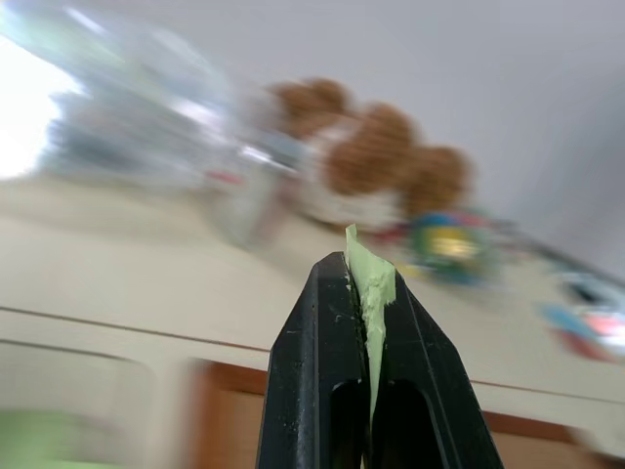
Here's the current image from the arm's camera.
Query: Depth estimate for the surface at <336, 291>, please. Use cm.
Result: 7.5
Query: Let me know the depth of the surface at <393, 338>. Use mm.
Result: 65
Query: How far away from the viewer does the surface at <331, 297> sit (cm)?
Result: 7.4
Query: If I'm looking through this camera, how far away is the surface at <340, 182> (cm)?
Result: 38.4
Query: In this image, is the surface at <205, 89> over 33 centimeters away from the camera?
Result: Yep
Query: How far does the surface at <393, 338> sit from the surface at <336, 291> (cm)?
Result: 1.5
